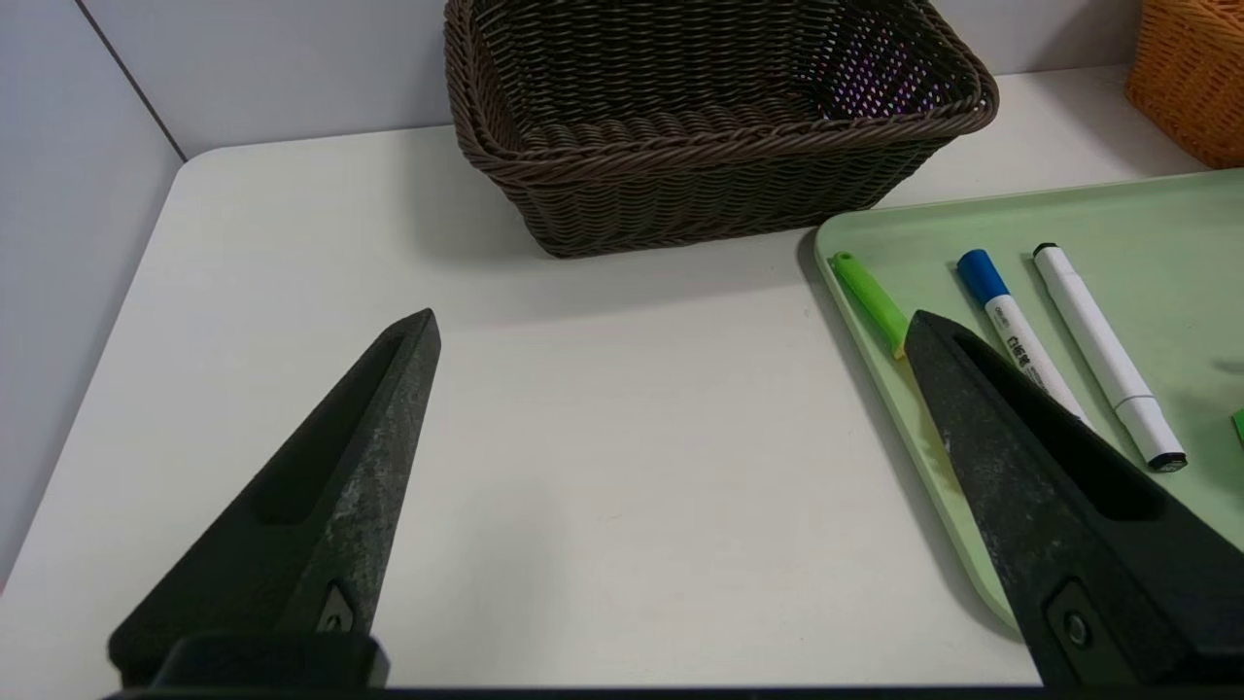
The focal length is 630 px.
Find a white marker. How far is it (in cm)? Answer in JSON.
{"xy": [1124, 390], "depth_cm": 31.9}
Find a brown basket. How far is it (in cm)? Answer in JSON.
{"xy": [702, 139], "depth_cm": 31.0}
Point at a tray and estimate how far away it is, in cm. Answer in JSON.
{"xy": [1147, 234], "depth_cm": 40.3}
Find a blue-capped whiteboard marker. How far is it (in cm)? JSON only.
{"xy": [978, 270], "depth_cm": 37.1}
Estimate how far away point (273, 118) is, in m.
0.47
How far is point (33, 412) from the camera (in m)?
0.32
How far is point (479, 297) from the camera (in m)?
0.39
